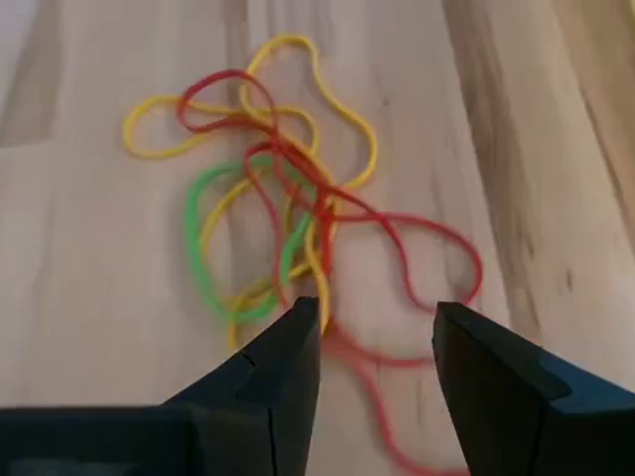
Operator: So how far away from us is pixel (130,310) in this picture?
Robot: The camera is 0.164 m from pixel (130,310).
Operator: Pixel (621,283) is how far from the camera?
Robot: Its depth is about 0.133 m.
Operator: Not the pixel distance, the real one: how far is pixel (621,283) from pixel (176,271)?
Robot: Close to 0.155 m.
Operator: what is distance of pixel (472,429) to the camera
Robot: Pixel (472,429) sits about 0.079 m away.
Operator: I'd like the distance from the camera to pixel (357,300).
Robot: That's 0.148 m.
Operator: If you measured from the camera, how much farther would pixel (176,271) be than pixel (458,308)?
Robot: Pixel (176,271) is farther by 0.069 m.
